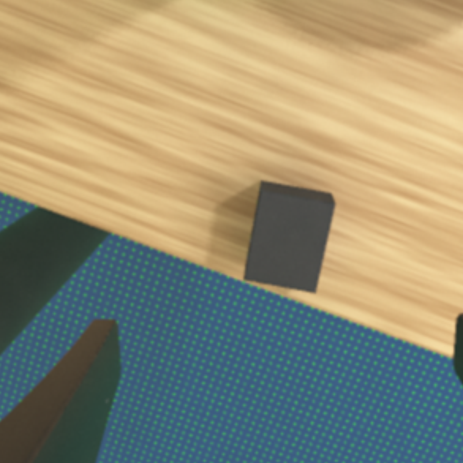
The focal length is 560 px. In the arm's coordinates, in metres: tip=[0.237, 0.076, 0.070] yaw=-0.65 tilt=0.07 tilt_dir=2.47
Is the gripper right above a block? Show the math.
Block: pixel (289, 236)
Going straight down, the gripper lands at: (280, 215)
Gap right in the image ≈ 0.003 m
Gap up in the image ≈ -0.008 m
Image right, in the arm's axes = (cos(yaw), sin(yaw)) = (cos(-0.65), sin(-0.65)) = (0.796, -0.605)
Image up, in the arm's axes = (-sin(yaw), cos(yaw)) = (0.605, 0.796)
Move = gap right × image right + gap up × image up = 0.003 × (0.796, -0.605) + (-0.008) × (0.605, 0.796) = (-0.002, -0.008) m
Target = tip + move = (0.237, 0.076) + (-0.002, -0.008) = (0.235, 0.068) m
Distance to move = √((-0.002)² + (-0.008)²) = 0.008 m
Lined up (within 0.02 m)? 0.008 < 0.02, so yes
